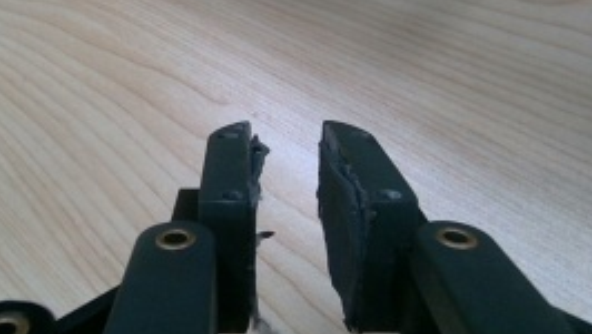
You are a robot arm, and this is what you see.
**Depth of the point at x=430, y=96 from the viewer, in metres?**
0.167 metres

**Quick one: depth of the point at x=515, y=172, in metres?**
0.151 metres

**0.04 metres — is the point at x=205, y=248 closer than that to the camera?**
no

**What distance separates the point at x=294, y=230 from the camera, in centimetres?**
16.0 centimetres

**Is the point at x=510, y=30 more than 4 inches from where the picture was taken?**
yes

